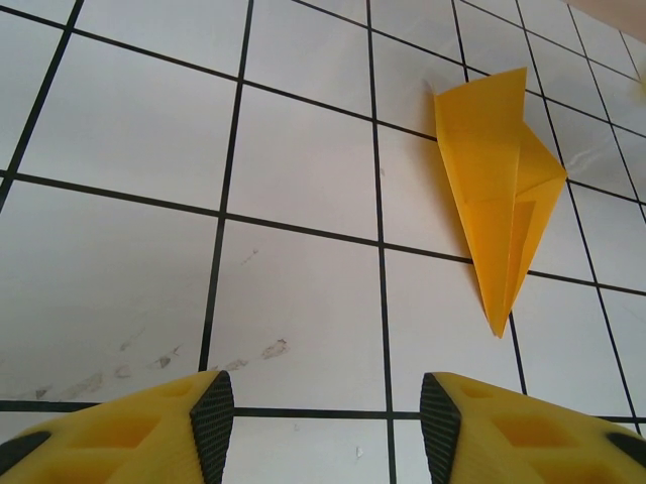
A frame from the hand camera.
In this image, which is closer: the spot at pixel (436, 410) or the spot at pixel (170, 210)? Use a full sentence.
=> Of the spot at pixel (170, 210) and the spot at pixel (436, 410), the one nearer the lens is the spot at pixel (436, 410).
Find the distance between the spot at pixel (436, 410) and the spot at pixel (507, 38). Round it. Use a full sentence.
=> The spot at pixel (436, 410) and the spot at pixel (507, 38) sit about 46 cm from each other.
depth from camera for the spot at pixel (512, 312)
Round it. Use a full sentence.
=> In camera coordinates, the spot at pixel (512, 312) has a depth of 27 cm.
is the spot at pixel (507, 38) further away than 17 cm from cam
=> Yep.
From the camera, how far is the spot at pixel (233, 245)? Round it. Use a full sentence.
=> From the viewpoint of this photo, the spot at pixel (233, 245) is 22 cm away.
